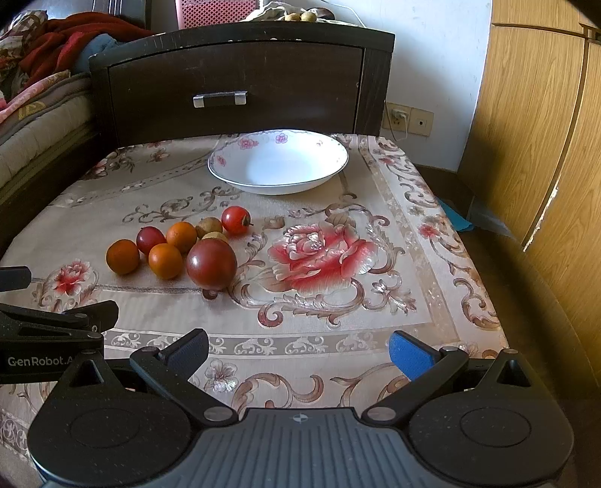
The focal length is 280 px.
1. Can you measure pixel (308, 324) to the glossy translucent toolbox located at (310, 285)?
This photo doesn't show any glossy translucent toolbox.
2. What's the depth of the drawer located at (233, 86) in this frame?
That's 38.3 centimetres.
3. Estimate depth: pixel (171, 297).
22.1 centimetres from the camera.
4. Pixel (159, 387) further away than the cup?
I can't tell, because I don't see any cup.
5. Work out how far the dark red round fruit located at (211, 264) is from the camera's viewpoint.
I'd say 20.6 centimetres.
